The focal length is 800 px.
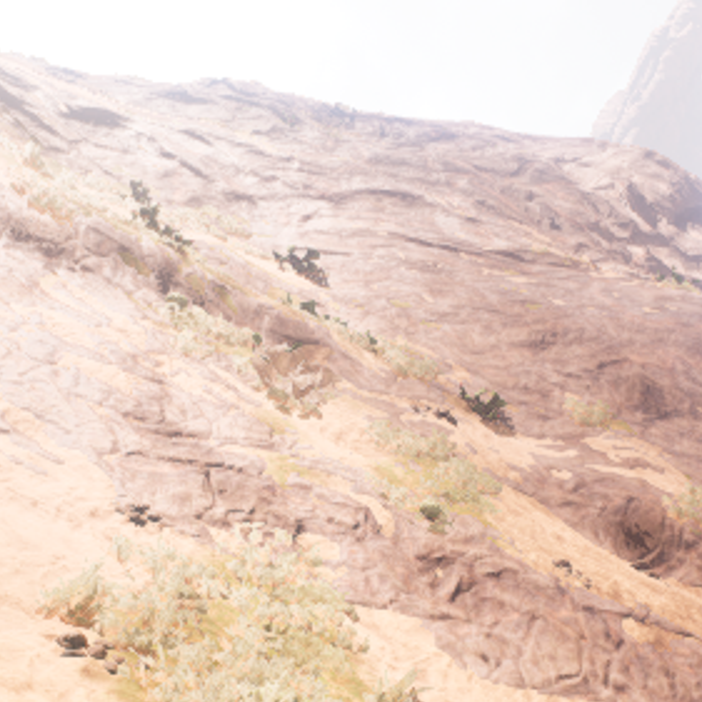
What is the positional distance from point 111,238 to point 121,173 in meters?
10.9

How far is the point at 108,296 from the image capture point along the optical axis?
11270 mm

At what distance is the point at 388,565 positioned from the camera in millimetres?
7844

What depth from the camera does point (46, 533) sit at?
6.16 m

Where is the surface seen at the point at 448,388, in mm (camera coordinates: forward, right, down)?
(14391, 1760, 743)

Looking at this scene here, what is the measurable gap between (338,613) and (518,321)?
12306 millimetres

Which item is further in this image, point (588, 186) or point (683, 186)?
point (683, 186)

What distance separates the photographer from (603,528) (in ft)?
36.9

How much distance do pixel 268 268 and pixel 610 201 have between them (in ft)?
70.6

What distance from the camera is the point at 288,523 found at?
26.1 ft

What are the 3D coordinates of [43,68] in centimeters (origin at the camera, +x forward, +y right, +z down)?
(3146, -1111, -989)

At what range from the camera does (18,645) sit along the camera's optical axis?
164 inches

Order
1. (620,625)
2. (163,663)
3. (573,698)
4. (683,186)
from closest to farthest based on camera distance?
(163,663) → (573,698) → (620,625) → (683,186)

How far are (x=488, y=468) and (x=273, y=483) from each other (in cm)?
405

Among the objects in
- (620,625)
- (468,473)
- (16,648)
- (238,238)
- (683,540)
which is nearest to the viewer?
(16,648)

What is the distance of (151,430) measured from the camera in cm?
856

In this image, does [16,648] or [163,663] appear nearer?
[16,648]

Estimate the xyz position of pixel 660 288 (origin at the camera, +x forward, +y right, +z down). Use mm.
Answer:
(22408, 8470, -1547)

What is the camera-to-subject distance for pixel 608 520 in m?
11.4

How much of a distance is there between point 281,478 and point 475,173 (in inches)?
1033

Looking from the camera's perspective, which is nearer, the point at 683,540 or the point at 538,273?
the point at 683,540

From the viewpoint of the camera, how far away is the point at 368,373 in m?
13.4

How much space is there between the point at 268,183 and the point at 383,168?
6394 millimetres
